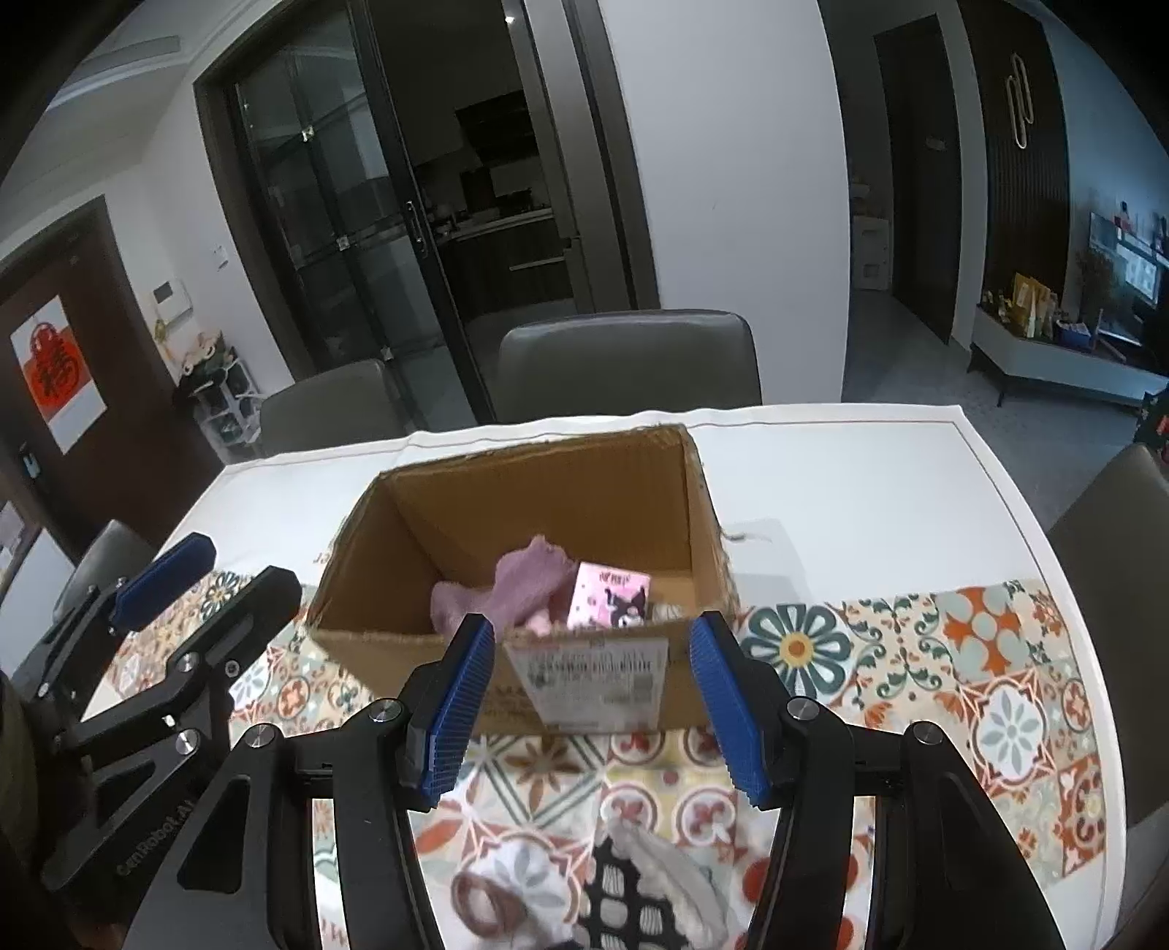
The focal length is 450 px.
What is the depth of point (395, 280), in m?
1.392
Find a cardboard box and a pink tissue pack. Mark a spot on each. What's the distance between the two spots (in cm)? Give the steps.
Cardboard box: pixel (622, 499), depth ~ 31.7 cm
Pink tissue pack: pixel (606, 595), depth ~ 29.9 cm
Gap across the image ~ 6.6 cm
Depth gap = 31.7 - 29.9 = 1.8 cm
Straight-line distance = sqrt(gap across the image**2 + depth gap**2) = sqrt(6.6**2 + 1.8**2) = 6.8 cm
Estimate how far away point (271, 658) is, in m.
0.382
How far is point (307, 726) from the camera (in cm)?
31.7
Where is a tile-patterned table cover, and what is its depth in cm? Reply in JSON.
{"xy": [939, 658], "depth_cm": 25.5}
